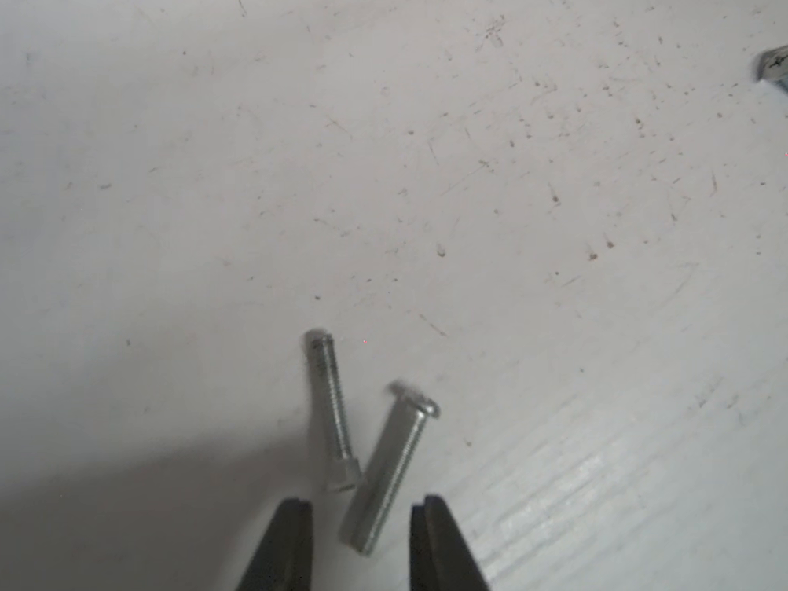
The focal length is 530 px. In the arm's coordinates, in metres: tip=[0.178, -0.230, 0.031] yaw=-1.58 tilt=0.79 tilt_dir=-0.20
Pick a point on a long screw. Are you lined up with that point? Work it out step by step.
Long screw: at (344, 471)
Where the gripper would land if it went straight down: (344, 493)
Offset right in the picture: about -0.001 m
Offset up in the picture: about 0.005 m
Picture right, in the arm's axes = (cos(yaw), sin(yaw)) = (cos(-1.58), sin(-1.58)) = (-0.009, -1.000)
Picture up, in the arm's axes = (-sin(yaw), cos(yaw)) = (1.000, -0.009)
Move = offset right * picture right + offset up * picture up = -0.001 * (-0.009, -1.000) + 0.005 * (1.000, -0.009) = (0.005, 0.001) m
New position = tip + move = (0.178, -0.230) + (0.005, 0.001) = (0.183, -0.229) m
Distance to move = sqrt(0.005^2 + 0.001^2) = 0.005 m
Lined up (within 0.02 m)? 0.005 < 0.02, so yes
